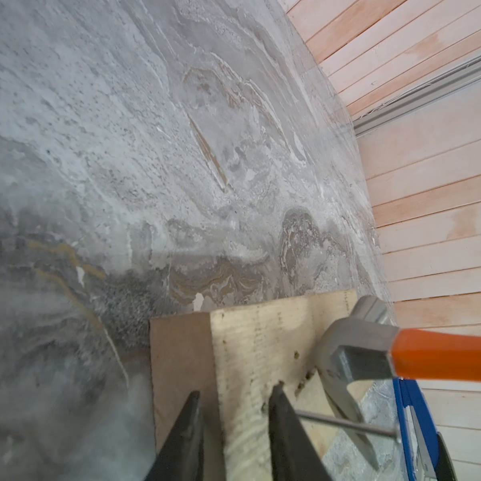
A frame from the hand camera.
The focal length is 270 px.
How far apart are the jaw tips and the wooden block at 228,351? 1.5 cm
